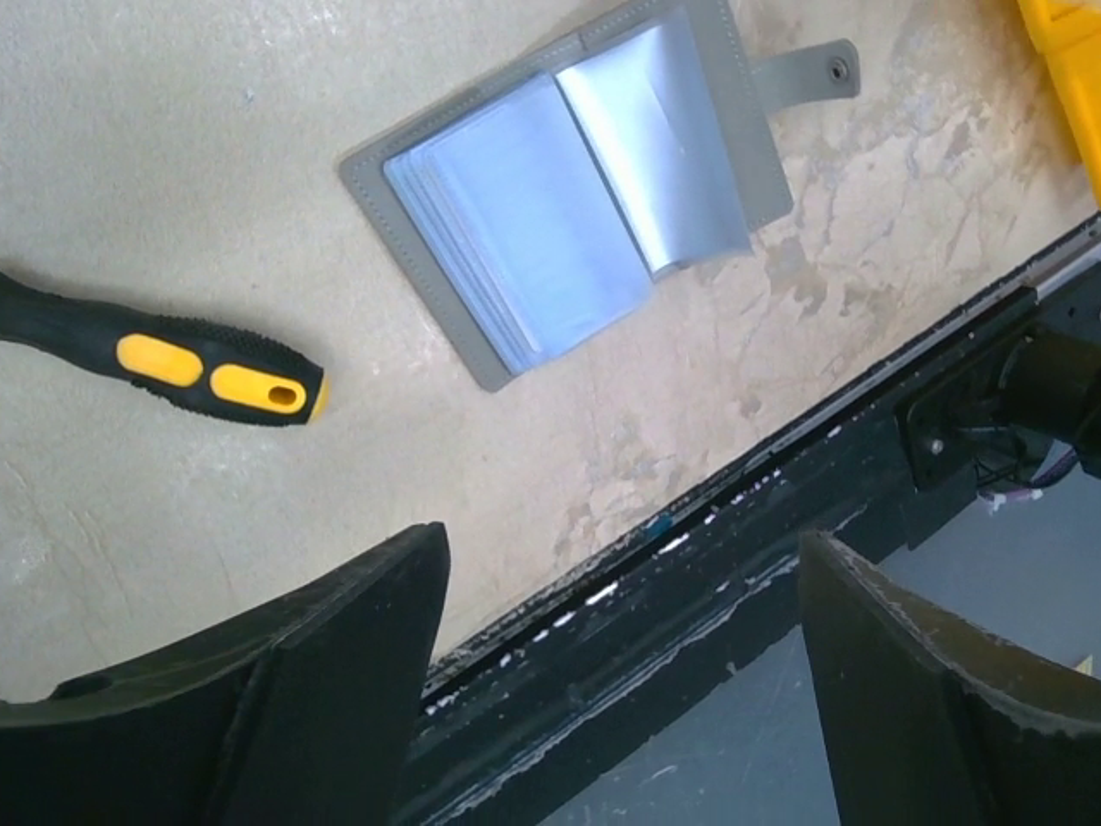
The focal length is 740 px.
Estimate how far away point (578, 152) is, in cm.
27.9
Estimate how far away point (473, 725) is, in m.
0.365
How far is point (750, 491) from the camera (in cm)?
40.7
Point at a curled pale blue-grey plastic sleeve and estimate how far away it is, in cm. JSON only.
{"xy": [635, 90], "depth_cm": 27.9}
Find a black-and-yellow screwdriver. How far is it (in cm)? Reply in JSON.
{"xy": [215, 369], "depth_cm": 23.2}
